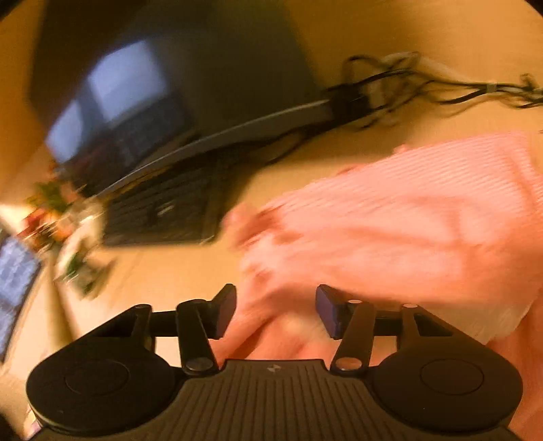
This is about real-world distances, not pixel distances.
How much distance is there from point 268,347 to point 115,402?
0.153 metres

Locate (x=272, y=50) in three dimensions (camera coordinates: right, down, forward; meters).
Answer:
(-0.001, -0.133, 0.151)

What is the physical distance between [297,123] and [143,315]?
0.581ft

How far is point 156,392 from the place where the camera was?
4.5 cm

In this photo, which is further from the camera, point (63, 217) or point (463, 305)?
point (63, 217)

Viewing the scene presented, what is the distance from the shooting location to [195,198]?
1.074 feet

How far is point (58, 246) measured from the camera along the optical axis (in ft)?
2.508

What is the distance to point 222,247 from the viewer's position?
0.302 m

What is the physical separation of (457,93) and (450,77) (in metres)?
0.024

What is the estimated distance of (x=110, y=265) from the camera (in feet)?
1.542

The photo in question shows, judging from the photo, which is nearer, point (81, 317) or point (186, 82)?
point (186, 82)

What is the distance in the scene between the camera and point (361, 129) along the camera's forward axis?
0.316 meters

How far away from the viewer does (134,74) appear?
214 millimetres

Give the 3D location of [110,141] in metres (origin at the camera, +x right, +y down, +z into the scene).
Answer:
(-0.272, -0.150, 0.337)

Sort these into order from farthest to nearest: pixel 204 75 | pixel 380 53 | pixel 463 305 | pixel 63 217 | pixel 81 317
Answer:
pixel 63 217, pixel 81 317, pixel 380 53, pixel 204 75, pixel 463 305

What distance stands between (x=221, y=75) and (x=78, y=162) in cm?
51.3

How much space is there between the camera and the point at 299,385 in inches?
2.00

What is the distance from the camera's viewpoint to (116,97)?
0.254m

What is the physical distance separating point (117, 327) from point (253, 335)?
0.450ft

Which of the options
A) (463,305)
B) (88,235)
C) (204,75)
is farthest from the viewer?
(88,235)

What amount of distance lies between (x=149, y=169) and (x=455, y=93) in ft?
1.505

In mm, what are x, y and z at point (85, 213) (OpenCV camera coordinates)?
(-633, -63, 672)

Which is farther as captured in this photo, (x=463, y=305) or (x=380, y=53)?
(x=380, y=53)
